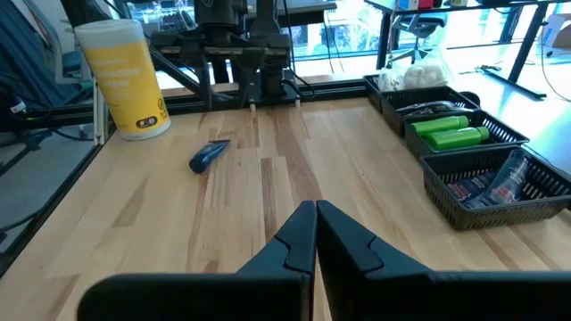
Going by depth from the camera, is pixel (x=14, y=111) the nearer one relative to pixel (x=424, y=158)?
no
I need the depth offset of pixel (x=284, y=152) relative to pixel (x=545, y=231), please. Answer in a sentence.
It's 17.7 cm farther away.
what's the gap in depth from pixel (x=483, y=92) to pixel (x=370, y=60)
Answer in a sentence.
Pixel (x=370, y=60) is 82.6 cm farther back.
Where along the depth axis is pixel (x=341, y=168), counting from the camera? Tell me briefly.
48.5 cm from the camera.
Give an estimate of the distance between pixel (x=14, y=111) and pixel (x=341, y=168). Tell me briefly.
About 72.9 cm apart.
